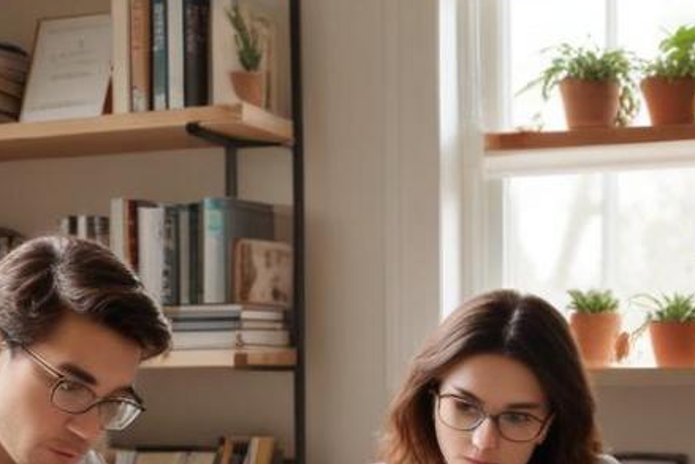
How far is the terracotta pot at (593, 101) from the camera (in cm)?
324.8
